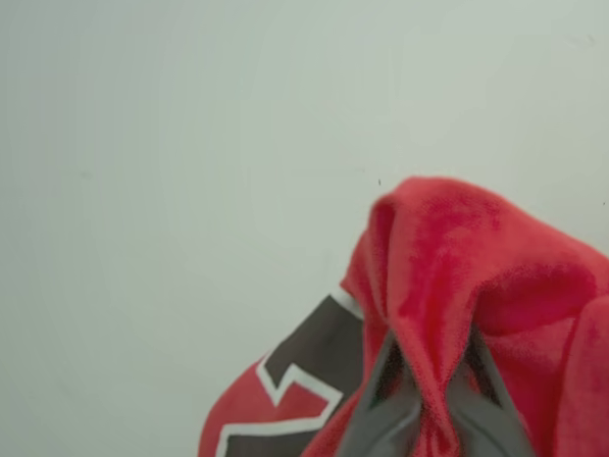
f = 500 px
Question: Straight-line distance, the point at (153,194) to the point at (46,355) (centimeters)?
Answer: 21 cm.

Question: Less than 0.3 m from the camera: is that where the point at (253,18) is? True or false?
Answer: False.

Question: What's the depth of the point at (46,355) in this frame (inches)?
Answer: 24 in.

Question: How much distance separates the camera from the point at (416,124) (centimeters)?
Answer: 75 cm.

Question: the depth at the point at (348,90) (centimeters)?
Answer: 70 cm.

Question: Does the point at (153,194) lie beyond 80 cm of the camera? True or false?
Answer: False.

